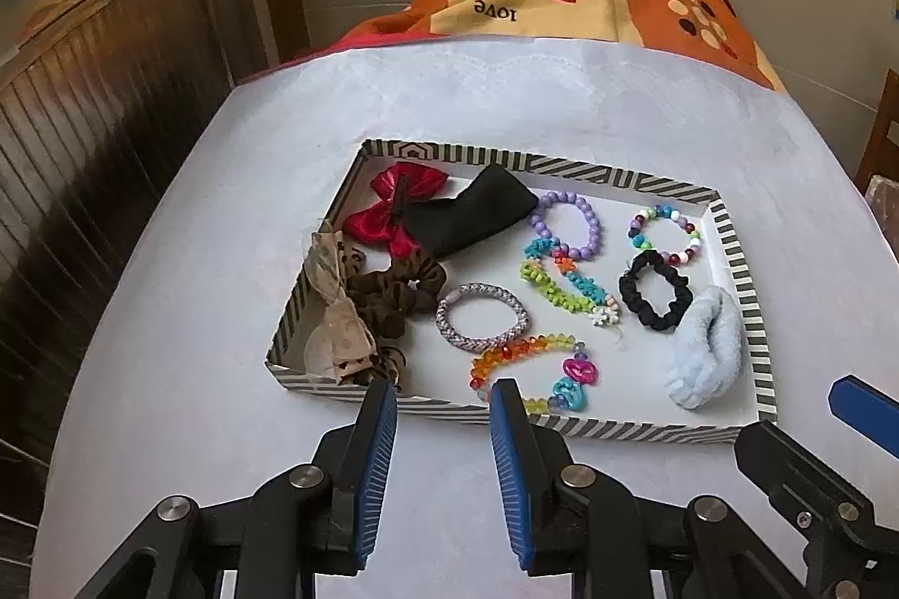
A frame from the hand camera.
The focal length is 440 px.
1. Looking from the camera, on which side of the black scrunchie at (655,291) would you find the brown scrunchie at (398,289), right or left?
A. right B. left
B. left
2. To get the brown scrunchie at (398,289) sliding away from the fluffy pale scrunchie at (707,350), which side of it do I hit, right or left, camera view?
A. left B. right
B. right
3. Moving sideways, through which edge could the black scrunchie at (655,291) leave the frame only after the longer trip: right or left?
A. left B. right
A. left
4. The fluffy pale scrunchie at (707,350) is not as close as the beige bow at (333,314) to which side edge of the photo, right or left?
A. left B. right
A. left
